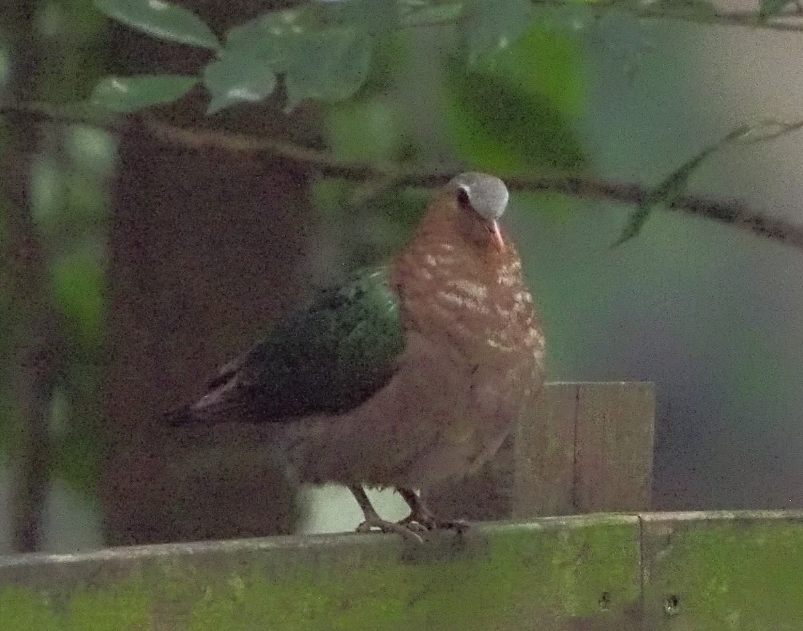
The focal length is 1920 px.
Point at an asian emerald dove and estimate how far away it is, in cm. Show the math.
Location: (400, 361)
Endpoints: (288, 458), (518, 262)
Apparent size = sqrt((518 - 288)**2 + (458 - 262)**2) = 302 px
Physical size ~ 13.5 cm
Distance = focal length * physical size / apparent size = 1920 * 13.5 / 302 = 85.8 cm
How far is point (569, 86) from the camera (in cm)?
104.9
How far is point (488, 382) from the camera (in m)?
0.831
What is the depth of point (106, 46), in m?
1.020
